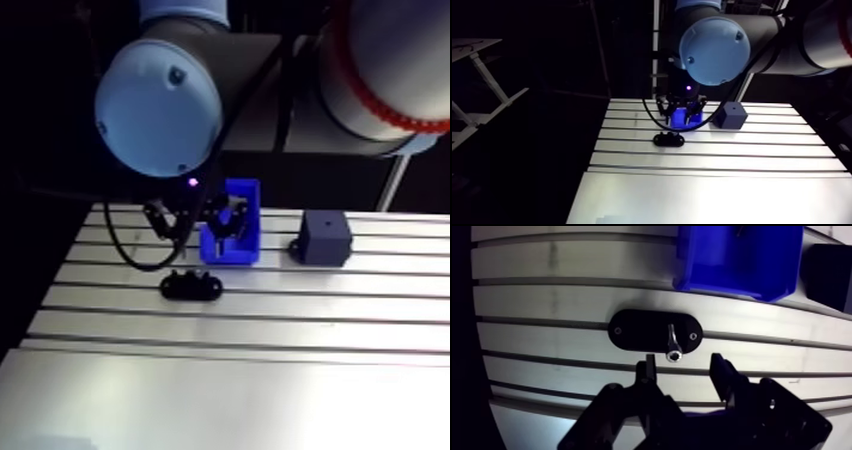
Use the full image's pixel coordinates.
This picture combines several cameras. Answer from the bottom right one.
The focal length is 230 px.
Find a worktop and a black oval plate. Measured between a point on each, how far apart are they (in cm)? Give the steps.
Worktop: pixel (541, 303), depth ≈ 24.5 cm
Black oval plate: pixel (630, 330), depth ≈ 24.4 cm
Difference across the image ≈ 11.1 cm
Depth difference = 24.5 - 24.4 = 0.1 cm
Total distance = sqrt(difference across the image^2 + depth difference^2) = sqrt(11.1^2 + 0.1^2) = 11.1 cm
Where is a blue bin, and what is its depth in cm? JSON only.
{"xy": [732, 285], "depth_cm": 20.8}
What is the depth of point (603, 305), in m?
0.246
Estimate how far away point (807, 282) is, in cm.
22.6
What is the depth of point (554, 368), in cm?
27.6
